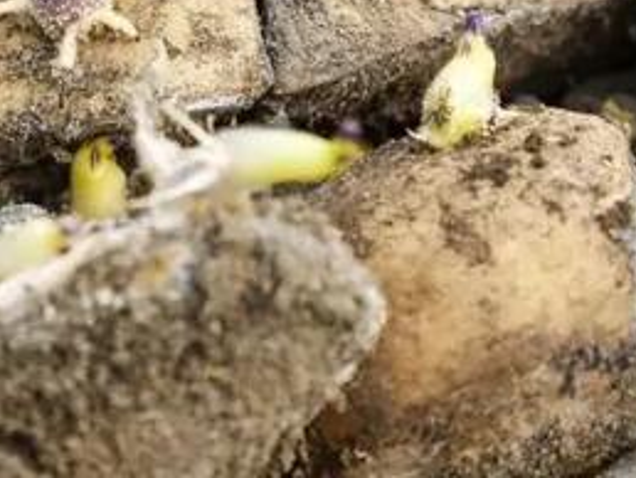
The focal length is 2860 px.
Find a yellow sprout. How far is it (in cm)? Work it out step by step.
Pixel: (284, 156)
Opposite edges: (215, 139), (356, 158)
Span in the image = √((356 - 215)² + (158 - 139)²) = 142 px
Physical span ≈ 1.4 cm
Distance = focal length × physical span / span in the image = 2860 × 1.4 / 142 = 28.2 cm
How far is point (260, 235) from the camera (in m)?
0.284
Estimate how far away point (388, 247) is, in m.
0.307
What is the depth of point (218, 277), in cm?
28.3
